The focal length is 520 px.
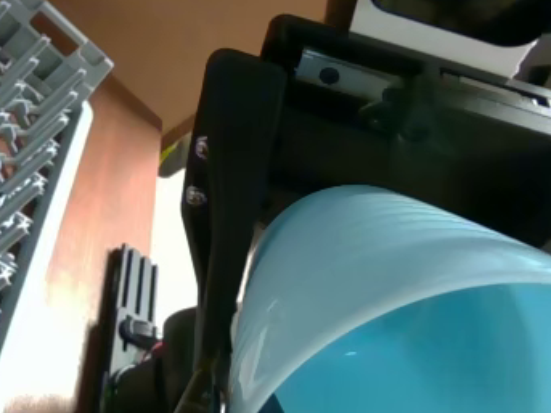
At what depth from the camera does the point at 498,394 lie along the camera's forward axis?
5.09 inches

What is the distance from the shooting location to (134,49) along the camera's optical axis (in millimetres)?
797

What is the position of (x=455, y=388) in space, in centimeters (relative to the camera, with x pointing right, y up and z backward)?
(4.5, -4.6, -13.5)

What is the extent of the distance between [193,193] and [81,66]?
0.547 metres

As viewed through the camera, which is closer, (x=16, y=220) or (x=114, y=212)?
(x=16, y=220)

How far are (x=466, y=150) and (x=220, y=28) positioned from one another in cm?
70.2

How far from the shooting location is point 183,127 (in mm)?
932

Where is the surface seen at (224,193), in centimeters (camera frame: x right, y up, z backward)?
(-1.2, 0.3, -12.4)

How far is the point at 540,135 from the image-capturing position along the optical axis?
14.7 cm

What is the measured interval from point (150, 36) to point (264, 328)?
0.772 m

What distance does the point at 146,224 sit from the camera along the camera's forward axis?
71.8 cm

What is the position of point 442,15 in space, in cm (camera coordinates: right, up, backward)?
(4.5, 5.1, -14.4)

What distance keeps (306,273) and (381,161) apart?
67 millimetres

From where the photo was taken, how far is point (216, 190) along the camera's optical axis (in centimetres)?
12.4

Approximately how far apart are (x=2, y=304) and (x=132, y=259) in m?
0.200

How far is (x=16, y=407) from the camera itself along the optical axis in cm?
42.2

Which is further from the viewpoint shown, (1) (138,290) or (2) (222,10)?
(2) (222,10)

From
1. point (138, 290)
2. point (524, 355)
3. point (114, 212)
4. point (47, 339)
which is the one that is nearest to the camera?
point (524, 355)

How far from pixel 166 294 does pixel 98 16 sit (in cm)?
41.3

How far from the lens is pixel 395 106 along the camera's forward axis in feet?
0.484

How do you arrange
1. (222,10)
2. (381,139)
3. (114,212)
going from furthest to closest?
(222,10) > (114,212) > (381,139)

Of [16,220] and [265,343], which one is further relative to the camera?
[16,220]

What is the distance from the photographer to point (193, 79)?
85.6 cm
